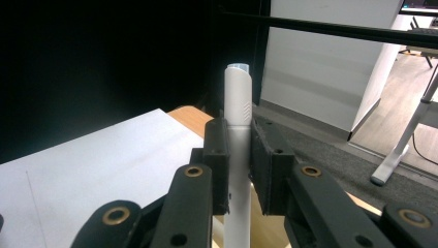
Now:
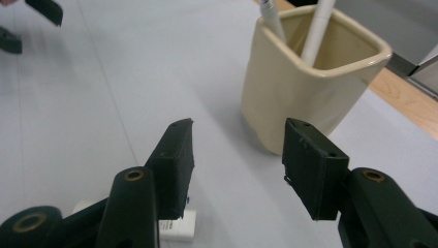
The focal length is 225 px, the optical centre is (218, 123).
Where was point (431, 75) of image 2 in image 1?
[363, 138]
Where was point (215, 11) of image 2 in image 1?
[164, 154]
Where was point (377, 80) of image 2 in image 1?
hidden
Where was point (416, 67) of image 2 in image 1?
[350, 133]
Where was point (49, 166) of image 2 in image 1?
out of view
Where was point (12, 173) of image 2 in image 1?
out of view
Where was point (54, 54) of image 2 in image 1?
out of view
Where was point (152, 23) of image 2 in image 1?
[104, 181]
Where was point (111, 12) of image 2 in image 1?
[61, 177]
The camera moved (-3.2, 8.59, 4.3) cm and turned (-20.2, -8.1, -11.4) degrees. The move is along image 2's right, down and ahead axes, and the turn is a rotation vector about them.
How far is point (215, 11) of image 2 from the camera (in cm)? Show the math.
In image 1: (164, 154)
Lens distortion: small
With the camera's turn undone = (164, 154) rotated by (20.2, 8.1, 11.4) degrees = (199, 66)
Parallax in y = 66 - 11 = 55 px
Pixels from centre = 66 - 123 = -57 px
Depth = (focal length × move down - pixels from centre × move ahead) / parallax = (225 × 8.59 - (-57) × 4.3) / 55 = (1932.75 - (-245.1)) / 55 = 2177.85 / 55 = 39.6 cm
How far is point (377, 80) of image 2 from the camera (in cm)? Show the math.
In image 1: hidden, so can't triangulate
Depth by eye ≈ 33.9 cm
